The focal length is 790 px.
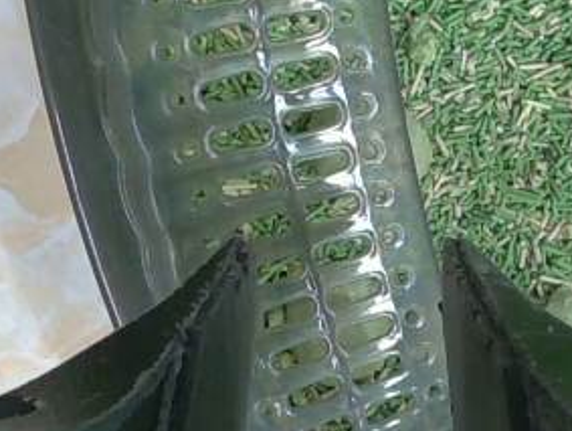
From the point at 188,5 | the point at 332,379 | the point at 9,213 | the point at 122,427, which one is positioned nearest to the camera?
the point at 122,427

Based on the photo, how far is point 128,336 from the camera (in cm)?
10.1

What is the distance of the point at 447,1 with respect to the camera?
22.3 centimetres

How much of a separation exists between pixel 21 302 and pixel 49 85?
9.5 centimetres

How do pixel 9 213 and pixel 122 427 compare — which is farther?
pixel 9 213

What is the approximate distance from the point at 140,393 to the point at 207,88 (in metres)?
0.088

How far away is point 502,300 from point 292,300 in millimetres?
67

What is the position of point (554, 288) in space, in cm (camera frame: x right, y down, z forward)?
(8.4, 2.3, 24.3)

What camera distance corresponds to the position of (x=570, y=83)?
0.224m

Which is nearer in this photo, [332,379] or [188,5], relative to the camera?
[188,5]

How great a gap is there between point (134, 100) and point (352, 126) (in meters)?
0.046

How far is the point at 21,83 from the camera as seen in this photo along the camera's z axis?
0.222m

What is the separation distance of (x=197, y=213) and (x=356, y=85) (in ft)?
0.140

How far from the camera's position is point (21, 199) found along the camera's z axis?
0.230m

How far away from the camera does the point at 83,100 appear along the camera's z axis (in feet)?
0.520

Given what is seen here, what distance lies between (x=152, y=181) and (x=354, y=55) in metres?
0.049

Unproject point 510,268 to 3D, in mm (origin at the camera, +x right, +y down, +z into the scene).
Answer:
(71, 16, 246)

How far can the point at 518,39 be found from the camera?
0.225 m

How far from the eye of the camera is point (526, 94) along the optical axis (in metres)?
0.228

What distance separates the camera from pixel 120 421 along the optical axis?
7.2cm

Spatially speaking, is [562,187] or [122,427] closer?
[122,427]

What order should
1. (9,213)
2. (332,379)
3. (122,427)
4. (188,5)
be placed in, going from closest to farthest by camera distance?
(122,427)
(188,5)
(332,379)
(9,213)

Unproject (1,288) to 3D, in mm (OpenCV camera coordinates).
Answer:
(-81, 20, 234)
